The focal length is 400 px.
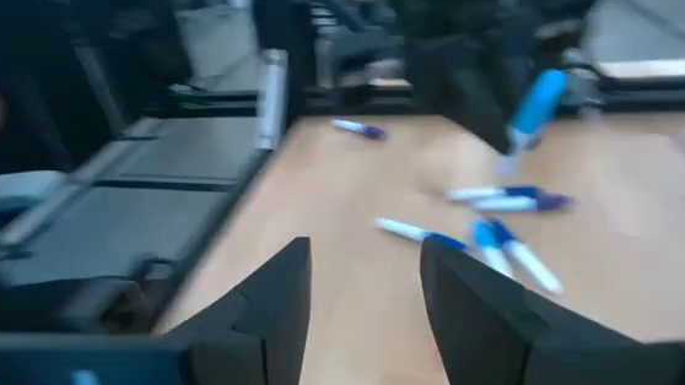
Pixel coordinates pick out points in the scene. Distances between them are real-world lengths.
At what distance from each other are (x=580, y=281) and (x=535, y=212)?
0.088 metres

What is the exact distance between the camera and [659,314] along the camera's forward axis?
0.973 ft

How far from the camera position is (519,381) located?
0.063m

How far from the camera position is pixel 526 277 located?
0.332 metres

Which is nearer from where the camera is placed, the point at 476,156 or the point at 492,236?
the point at 492,236

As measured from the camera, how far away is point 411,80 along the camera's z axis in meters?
0.270

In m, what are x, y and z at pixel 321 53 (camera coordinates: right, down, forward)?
(-0.033, -0.210, 0.605)

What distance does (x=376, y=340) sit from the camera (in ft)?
0.985

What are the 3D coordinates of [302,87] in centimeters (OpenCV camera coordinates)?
(-6.1, -16.0, 61.3)

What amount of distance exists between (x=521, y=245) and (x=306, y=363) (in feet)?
0.666

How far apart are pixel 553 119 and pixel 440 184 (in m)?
0.215

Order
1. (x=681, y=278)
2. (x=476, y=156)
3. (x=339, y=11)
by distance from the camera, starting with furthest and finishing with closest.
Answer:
1. (x=339, y=11)
2. (x=476, y=156)
3. (x=681, y=278)

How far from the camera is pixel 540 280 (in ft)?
1.061

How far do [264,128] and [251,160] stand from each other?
2.23 inches

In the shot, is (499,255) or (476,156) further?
(476,156)

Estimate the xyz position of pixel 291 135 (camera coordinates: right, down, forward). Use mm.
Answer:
(-76, -85, 598)

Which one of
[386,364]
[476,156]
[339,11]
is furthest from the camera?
[339,11]

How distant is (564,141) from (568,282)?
0.782 ft

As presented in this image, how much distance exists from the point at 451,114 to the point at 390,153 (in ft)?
0.814

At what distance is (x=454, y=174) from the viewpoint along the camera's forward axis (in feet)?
1.534

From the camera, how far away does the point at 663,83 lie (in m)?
0.527

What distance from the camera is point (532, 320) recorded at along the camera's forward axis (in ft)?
0.216

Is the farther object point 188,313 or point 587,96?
point 587,96
